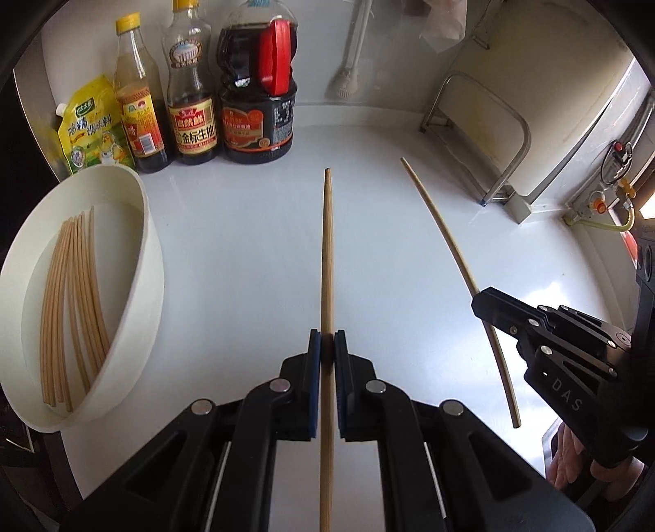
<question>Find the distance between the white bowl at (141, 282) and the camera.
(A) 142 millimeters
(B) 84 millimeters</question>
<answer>A</answer>
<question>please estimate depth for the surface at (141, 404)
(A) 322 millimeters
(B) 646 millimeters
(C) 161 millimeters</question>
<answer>C</answer>
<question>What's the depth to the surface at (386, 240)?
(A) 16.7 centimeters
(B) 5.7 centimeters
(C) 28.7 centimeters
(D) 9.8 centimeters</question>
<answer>C</answer>
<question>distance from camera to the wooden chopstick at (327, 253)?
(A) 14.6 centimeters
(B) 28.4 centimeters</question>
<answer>A</answer>
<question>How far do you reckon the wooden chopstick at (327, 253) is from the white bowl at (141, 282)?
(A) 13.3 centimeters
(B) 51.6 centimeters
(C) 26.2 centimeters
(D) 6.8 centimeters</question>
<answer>A</answer>
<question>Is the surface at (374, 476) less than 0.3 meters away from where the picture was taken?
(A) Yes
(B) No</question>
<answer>A</answer>
